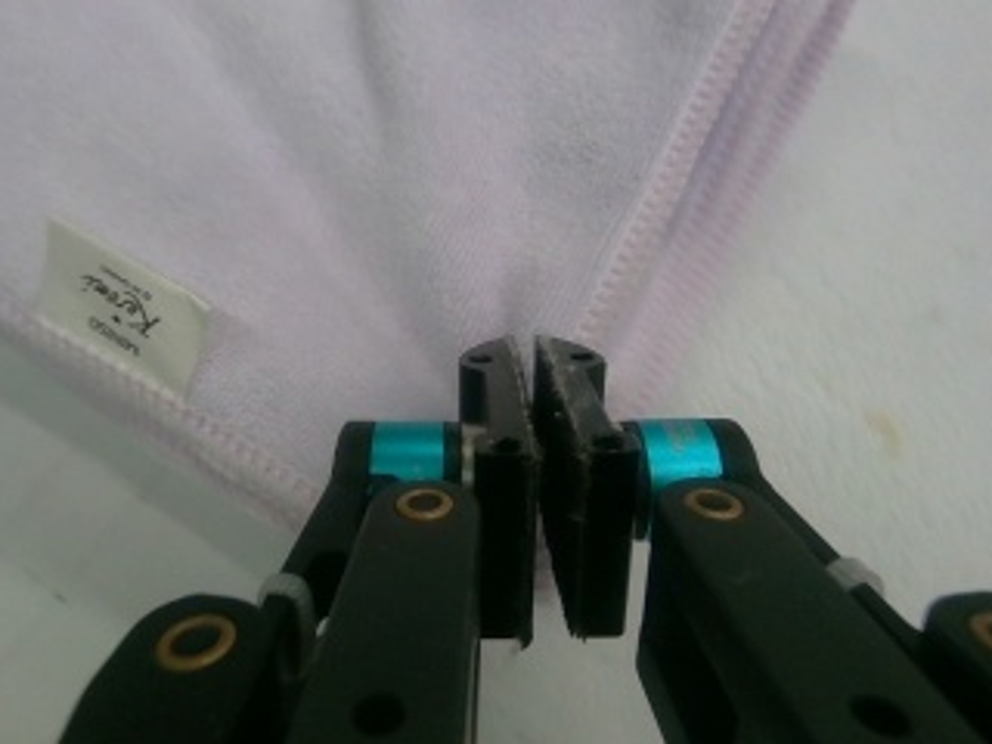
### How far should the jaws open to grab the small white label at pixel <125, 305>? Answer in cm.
I'd estimate 2 cm.

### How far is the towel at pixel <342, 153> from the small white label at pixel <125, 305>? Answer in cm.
~6 cm

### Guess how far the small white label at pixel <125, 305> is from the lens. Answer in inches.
That's 6 in.

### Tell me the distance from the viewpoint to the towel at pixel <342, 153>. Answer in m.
Approximately 0.17 m.

